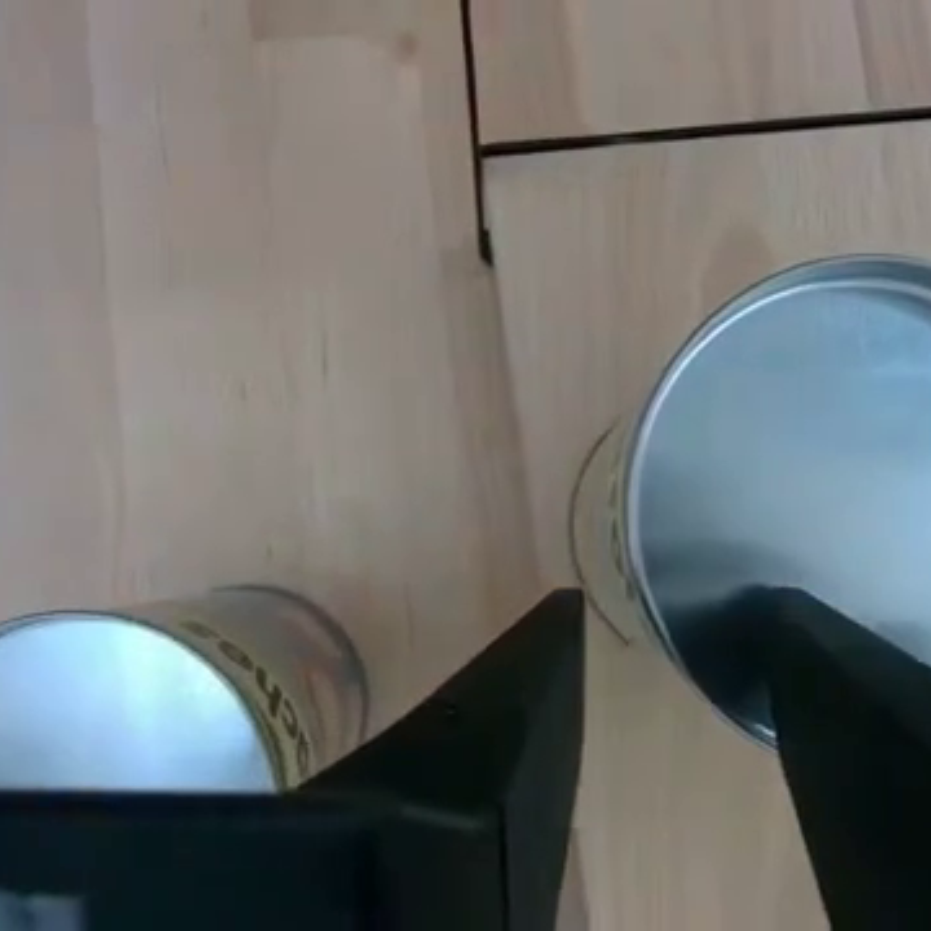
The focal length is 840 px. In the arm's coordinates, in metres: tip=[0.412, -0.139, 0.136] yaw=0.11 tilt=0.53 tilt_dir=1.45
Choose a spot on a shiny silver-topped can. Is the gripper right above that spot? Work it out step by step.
Shiny silver-topped can: pixel (859, 456)
Spot straight below the gripper: (672, 619)
Error right in the picture ≈ 0.025 m
Error up in the picture ≈ 0.021 m
Picture right, in the arm's axes = (cos(yaw), sin(yaw)) = (cos(0.11), sin(0.11)) = (0.994, 0.110)
Picture up, in the arm's axes = (-sin(yaw), cos(yaw)) = (-0.110, 0.994)
Move = error right × picture right + error up × picture up = 0.025 × (0.994, 0.110) + 0.021 × (-0.110, 0.994) = (0.023, 0.024) m
New position = tip + move = (0.412, -0.139) + (0.023, 0.024) = (0.435, -0.115) m
Distance to move = √(0.023² + 0.024²) = 0.033 m
Lined up (within 0.02 m)? 0.033 ≥ 0.02, so no
